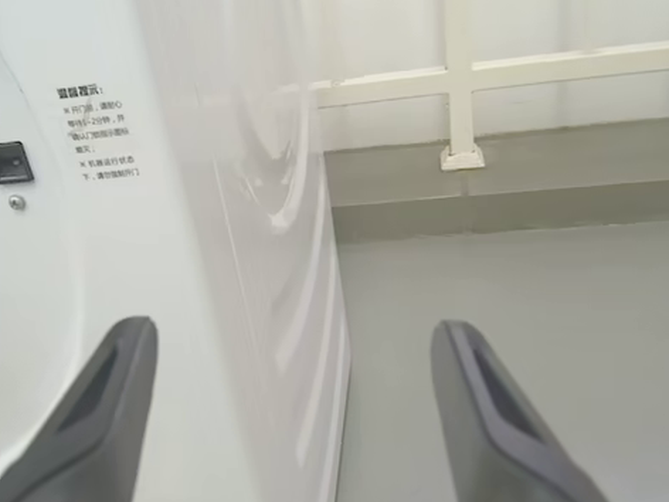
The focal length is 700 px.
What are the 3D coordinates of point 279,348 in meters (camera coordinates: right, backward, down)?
(-0.041, -0.506, 0.071)

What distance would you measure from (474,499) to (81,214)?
11.81 inches

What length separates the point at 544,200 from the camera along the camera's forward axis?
3.897 feet

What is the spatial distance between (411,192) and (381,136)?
20.7 cm

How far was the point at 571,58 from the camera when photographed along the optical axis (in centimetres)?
123.0

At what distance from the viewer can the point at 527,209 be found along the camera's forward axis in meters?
1.198

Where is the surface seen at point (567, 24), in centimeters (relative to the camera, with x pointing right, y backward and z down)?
(39.7, -125.3, -38.9)

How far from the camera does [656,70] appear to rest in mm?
1225

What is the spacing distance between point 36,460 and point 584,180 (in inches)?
47.31

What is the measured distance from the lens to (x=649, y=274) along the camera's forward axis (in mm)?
1050

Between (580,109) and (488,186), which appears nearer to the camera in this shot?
(488,186)

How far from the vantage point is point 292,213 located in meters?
0.596

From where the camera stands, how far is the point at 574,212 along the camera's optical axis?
119.0 centimetres

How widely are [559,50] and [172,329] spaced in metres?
1.097

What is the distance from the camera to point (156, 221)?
0.344 meters

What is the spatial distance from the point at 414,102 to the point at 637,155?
40.0cm

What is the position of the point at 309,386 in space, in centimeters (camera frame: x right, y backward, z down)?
(-2.4, -63.0, 12.4)

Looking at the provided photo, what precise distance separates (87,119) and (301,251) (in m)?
0.324

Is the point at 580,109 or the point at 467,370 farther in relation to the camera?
the point at 580,109

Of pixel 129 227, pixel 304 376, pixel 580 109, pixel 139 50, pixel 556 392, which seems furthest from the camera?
pixel 580 109

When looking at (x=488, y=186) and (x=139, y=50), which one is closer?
(x=139, y=50)

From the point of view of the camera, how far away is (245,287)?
429 millimetres

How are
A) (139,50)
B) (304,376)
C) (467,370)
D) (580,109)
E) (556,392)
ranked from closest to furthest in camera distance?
(467,370)
(139,50)
(304,376)
(556,392)
(580,109)
